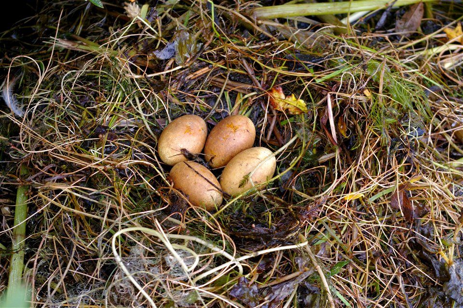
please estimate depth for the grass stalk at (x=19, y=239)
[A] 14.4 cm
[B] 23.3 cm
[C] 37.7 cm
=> [C] 37.7 cm
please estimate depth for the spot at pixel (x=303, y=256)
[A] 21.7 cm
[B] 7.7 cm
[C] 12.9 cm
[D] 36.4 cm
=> [D] 36.4 cm
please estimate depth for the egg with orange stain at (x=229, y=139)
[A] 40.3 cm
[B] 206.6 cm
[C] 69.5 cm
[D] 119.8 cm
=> [A] 40.3 cm
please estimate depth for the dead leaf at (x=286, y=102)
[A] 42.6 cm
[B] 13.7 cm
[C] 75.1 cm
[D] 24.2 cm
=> [A] 42.6 cm
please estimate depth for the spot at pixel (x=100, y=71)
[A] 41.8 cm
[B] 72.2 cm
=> [A] 41.8 cm
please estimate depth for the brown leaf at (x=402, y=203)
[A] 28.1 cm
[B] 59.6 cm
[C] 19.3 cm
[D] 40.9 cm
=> [D] 40.9 cm
